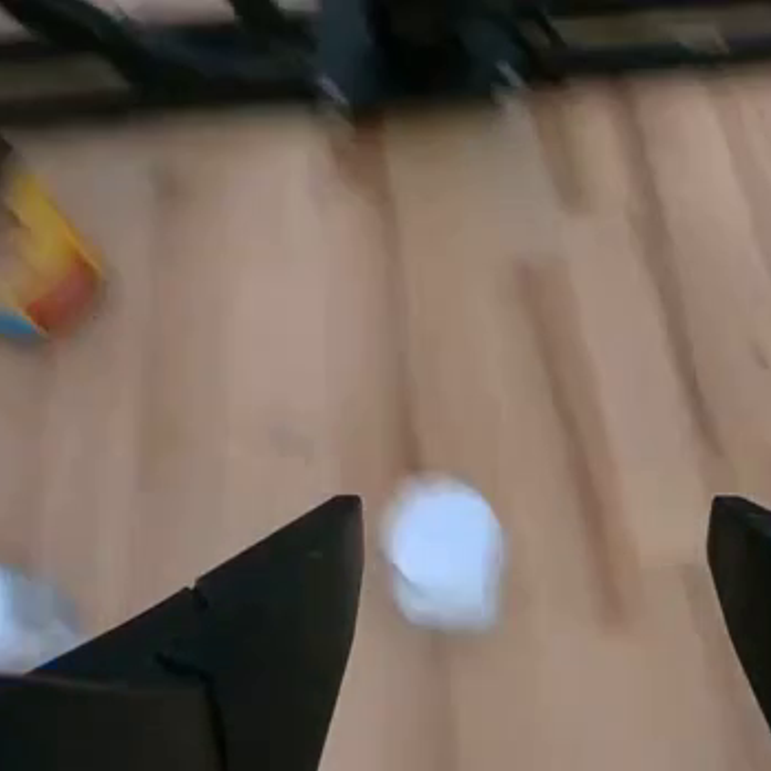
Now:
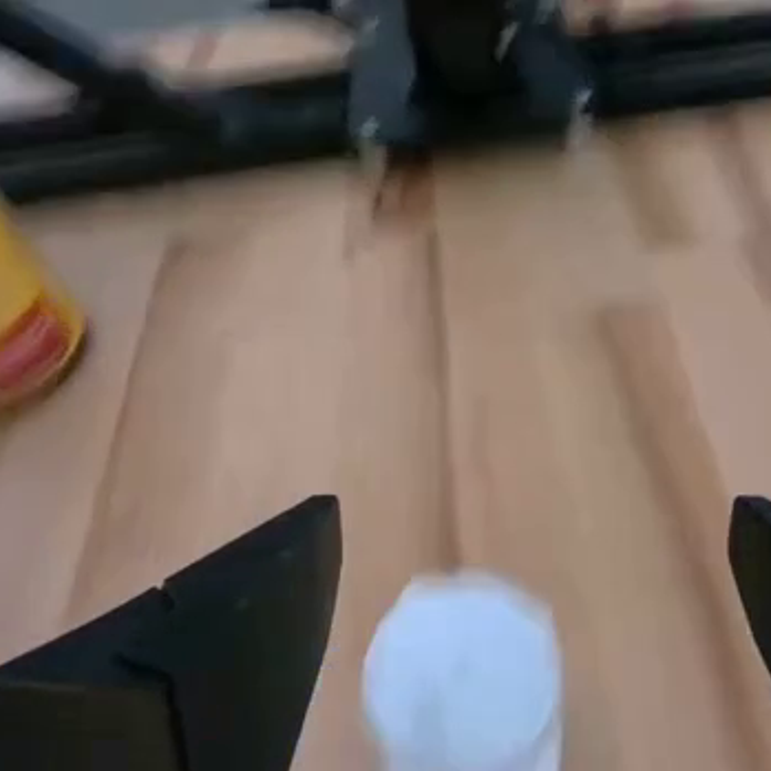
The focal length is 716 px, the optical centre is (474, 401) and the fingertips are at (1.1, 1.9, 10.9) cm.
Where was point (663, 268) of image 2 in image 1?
[569, 225]
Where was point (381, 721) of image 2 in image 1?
[404, 578]
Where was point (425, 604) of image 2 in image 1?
[427, 507]
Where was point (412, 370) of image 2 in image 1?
[374, 308]
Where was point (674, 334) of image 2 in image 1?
[575, 284]
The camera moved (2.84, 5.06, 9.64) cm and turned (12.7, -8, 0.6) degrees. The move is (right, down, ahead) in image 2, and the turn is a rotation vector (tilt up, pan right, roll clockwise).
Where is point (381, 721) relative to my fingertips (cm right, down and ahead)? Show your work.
Match in image 1: (404, 578)
Lens distortion: small
Corrected for the turn = (404, 578) rotated by (-12.7, 8, -0.6) degrees = (506, 759)
Disparity in x = 506 - 381 = 125 px
Pixels from centre = 506 - 474 = 32 px
Depth = (focal length * move right - pixels from centre * move ahead) / disparity = (716 * 2.84 - 32 * 9.64) / 125 = (2033.44 - 308.48) / 125 = 1724.96 / 125 = 13.8 cm
Right of the camera = (x - centre x) * depth / focal length = (381 - 474) * 13.8 / 716 = -1.8 cm
Down from the camera = (y - centre y) * depth / focal length = (721 - 401) * 13.8 / 716 = 6.2 cm
Offset = (right, down, depth) - fingertips = (-1.8, 6.2, 13.8) - (1.1, 1.9, 10.9) = (-2.9, 4.3, 2.9) cm
Between the fingers? no
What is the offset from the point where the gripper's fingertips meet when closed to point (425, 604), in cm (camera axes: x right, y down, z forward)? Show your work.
Match in image 1: (427, 507)
Lens distortion: small
Corrected for the turn = (427, 507) rotated by (-12.7, 8, -0.6) degrees = (530, 678)
Disparity in x = 530 - 425 = 105 px
Pixels from centre = 530 - 474 = 56 px
Depth = (focal length * move right - pixels from centre * move ahead) / disparity = (716 * 2.84 - 56 * 9.64) / 105 = (2033.44 - 539.84) / 105 = 1493.6 / 105 = 14.2 cm
Right of the camera = (x - centre x) * depth / focal length = (425 - 474) * 14.2 / 716 = -1.0 cm
Down from the camera = (y - centre y) * depth / focal length = (604 - 401) * 14.2 / 716 = 4.0 cm
Offset = (right, down, depth) - fingertips = (-1.0, 4.0, 14.2) - (1.1, 1.9, 10.9) = (-2.1, 2.1, 3.3) cm
Between the fingers? no
